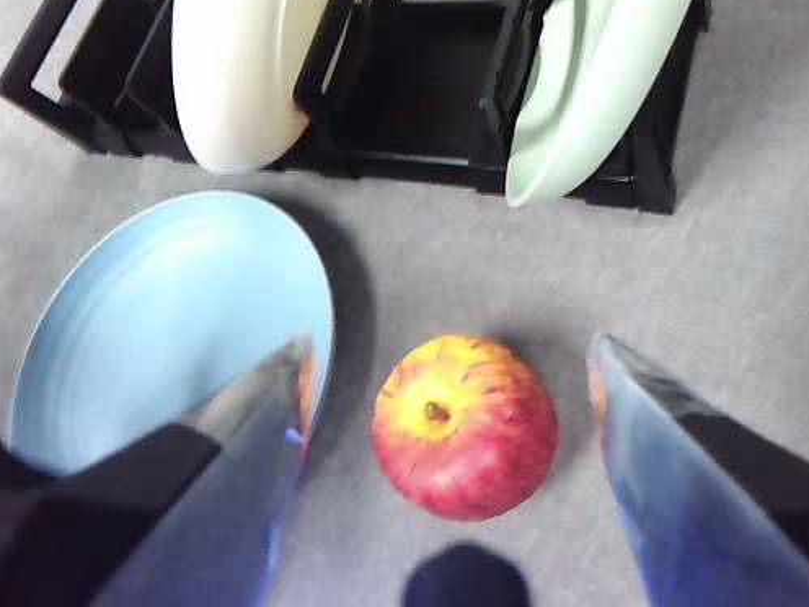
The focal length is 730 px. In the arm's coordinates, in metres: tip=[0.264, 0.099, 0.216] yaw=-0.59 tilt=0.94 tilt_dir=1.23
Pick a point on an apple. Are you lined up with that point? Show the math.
Apple: pixel (465, 420)
Where the gripper would land if it went straight down: (611, 520)
Offset right in the picture: about -0.041 m
Offset up in the picture: about 0.028 m
Picture right, in the arm's axes = (cos(yaw), sin(yaw)) = (cos(-0.59), sin(-0.59)) = (0.831, -0.556)
Picture up, in the arm's axes = (-sin(yaw), cos(yaw)) = (0.556, 0.831)
Move = offset right * picture right + offset up * picture up = -0.041 * (0.831, -0.556) + 0.028 * (0.556, 0.831) = (-0.019, 0.046) m
New position = tip + move = (0.264, 0.099) + (-0.019, 0.046) = (0.245, 0.145) m
Length of the move = sqrt((-0.019)^2 + 0.046^2) = 0.050 m
Lined up (within 0.02 m)? 0.050 >= 0.02, so no
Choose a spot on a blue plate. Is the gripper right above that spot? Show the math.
Blue plate: pixel (198, 287)
Where the gripper would land if it went straight down: (611, 520)
Offset right in the picture: about -0.225 m
Offset up in the picture: about 0.135 m
Picture right, in the arm's axes = (cos(yaw), sin(yaw)) = (cos(-0.59), sin(-0.59)) = (0.831, -0.556)
Picture up, in the arm's axes = (-sin(yaw), cos(yaw)) = (0.556, 0.831)
Move = offset right * picture right + offset up * picture up = -0.225 * (0.831, -0.556) + 0.135 * (0.556, 0.831) = (-0.112, 0.237) m
New position = tip + move = (0.264, 0.099) + (-0.112, 0.237) = (0.152, 0.336) m
Length of the move = sqrt((-0.112)^2 + 0.237^2) = 0.262 m
Lined up (within 0.02 m)? 0.262 >= 0.02, so no
